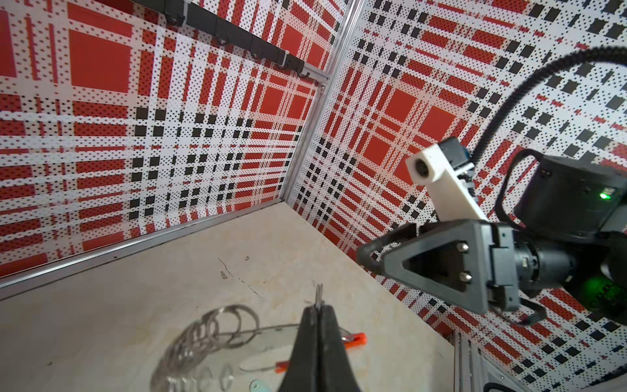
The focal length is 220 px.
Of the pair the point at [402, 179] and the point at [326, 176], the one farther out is the point at [326, 176].
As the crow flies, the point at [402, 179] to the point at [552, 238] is 50.5 cm.
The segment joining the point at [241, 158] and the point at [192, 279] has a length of 33.8 cm.
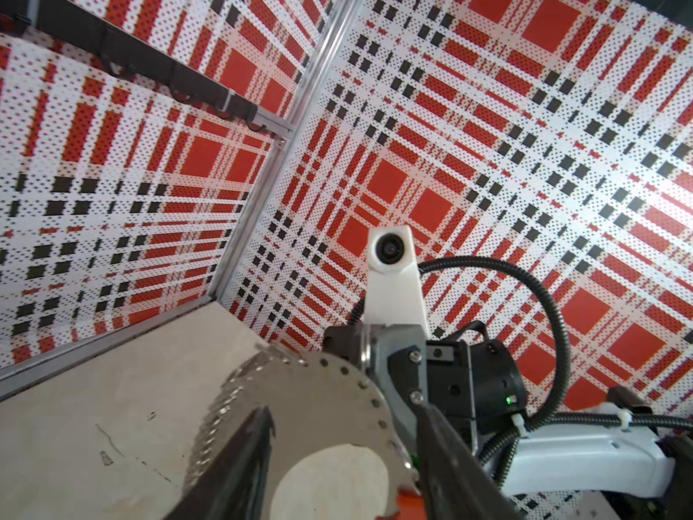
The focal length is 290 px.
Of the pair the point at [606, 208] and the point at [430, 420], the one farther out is the point at [606, 208].
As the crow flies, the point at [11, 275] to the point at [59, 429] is 20.2 cm.
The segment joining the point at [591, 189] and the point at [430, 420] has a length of 67.8 cm.
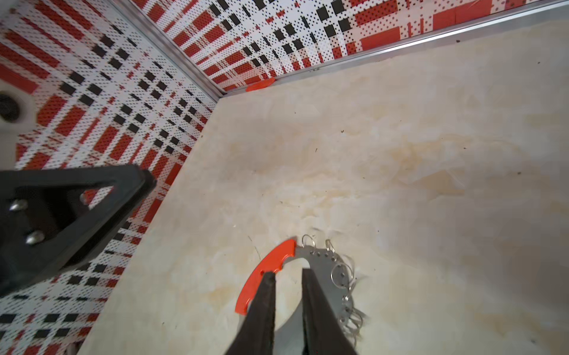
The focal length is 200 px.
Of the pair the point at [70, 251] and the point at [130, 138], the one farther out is the point at [130, 138].
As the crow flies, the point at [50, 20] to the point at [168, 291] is 58.1 cm.
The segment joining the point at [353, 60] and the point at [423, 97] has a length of 17.3 cm.
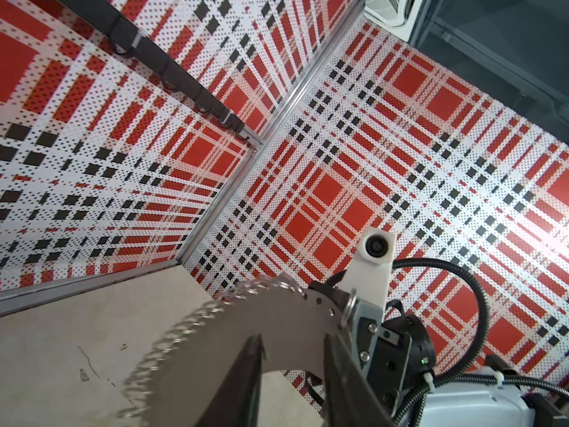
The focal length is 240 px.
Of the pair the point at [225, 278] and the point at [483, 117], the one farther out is the point at [225, 278].
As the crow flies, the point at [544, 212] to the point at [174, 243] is 103.9 cm.
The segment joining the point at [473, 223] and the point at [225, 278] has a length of 76.0 cm.
